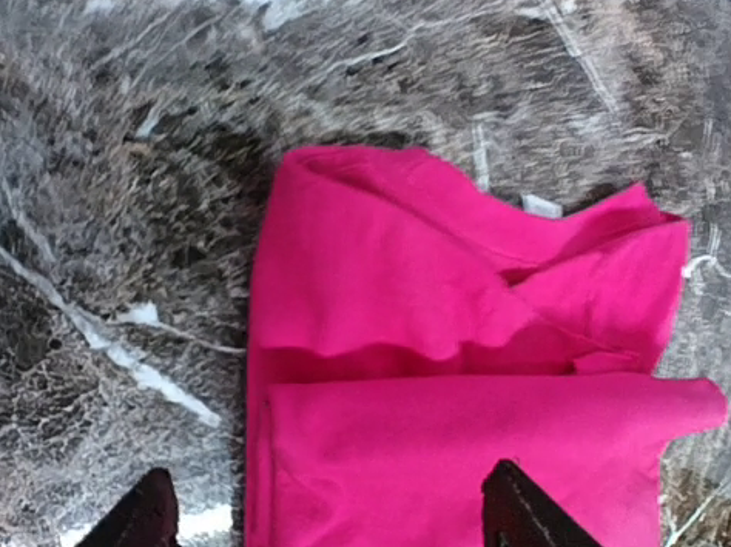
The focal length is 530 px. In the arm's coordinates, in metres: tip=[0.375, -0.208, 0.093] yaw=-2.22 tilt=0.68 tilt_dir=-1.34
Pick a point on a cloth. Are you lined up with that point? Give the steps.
Cloth: pixel (444, 333)
Where the gripper would land if lowered vertically: (227, 407)
Gap right in the image: about 0.067 m
Gap up in the image: about 0.021 m
Image right, in the arm's axes = (cos(yaw), sin(yaw)) = (cos(-2.22), sin(-2.22)) = (-0.605, -0.797)
Image up, in the arm's axes = (-sin(yaw), cos(yaw)) = (0.797, -0.605)
Move = gap right * image right + gap up * image up = 0.067 * (-0.605, -0.797) + 0.021 * (0.797, -0.605) = (-0.024, -0.066) m
New position = tip + move = (0.375, -0.208) + (-0.024, -0.066) = (0.351, -0.274) m
Length of the move = sqrt((-0.024)^2 + (-0.066)^2) = 0.070 m
Lined up (within 0.02 m)? 0.070 >= 0.02, so no
